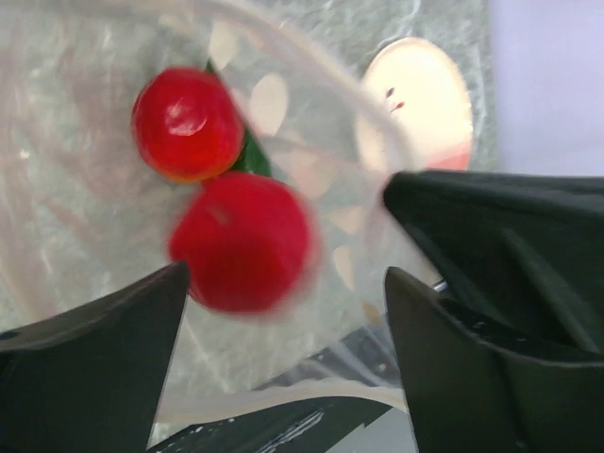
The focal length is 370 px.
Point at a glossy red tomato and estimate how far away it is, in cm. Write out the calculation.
Position in the image: (187, 126)
Opposite edges: (138, 148), (231, 102)
Span in pixels = sqrt((231 - 138)^2 + (148 - 102)^2) = 104 px
Real span: about 7.2 cm
Depth = focal length * real span / span in pixels = 370 * 7.2 / 104 = 25.6 cm
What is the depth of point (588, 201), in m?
0.089
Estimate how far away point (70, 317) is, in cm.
8.9
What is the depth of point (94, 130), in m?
0.271
